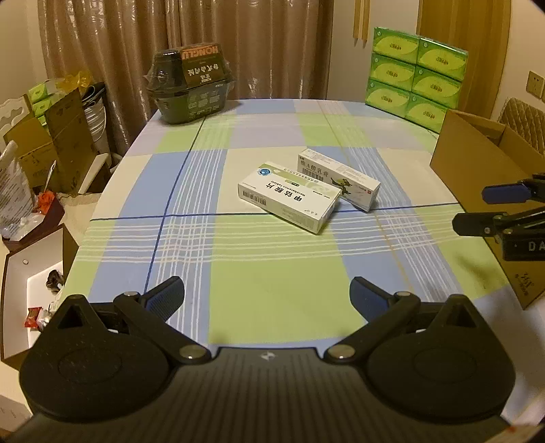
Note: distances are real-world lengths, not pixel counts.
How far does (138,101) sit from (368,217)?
56.81 inches

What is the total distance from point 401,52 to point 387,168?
370mm

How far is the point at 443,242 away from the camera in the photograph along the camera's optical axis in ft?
0.932

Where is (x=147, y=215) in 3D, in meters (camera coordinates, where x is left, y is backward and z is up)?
(0.162, -0.316, 0.003)

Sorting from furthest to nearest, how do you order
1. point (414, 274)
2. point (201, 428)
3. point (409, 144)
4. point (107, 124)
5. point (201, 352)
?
point (107, 124), point (409, 144), point (414, 274), point (201, 352), point (201, 428)

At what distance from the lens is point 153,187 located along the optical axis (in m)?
0.357

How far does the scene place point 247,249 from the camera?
0.918ft

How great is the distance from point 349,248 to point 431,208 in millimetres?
173

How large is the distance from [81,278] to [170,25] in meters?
1.331

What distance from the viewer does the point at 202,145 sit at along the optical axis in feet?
1.472

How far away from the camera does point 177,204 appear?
33.1 cm

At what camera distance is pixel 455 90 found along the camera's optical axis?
440 millimetres

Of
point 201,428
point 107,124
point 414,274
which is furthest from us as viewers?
point 107,124

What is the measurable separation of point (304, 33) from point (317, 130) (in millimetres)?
1043

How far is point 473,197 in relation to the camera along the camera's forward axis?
0.303 metres

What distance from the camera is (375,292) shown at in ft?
0.352

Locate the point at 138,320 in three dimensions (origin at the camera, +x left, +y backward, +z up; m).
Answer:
(0.043, -0.072, -0.034)

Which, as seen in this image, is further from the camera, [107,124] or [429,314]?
[107,124]

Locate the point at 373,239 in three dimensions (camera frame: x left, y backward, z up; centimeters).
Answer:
(-12.9, -29.1, -2.6)

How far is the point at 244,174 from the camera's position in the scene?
0.380m

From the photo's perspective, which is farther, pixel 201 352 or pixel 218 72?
pixel 218 72

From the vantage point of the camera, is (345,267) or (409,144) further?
(409,144)

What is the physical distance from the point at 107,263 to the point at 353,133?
49.9 cm
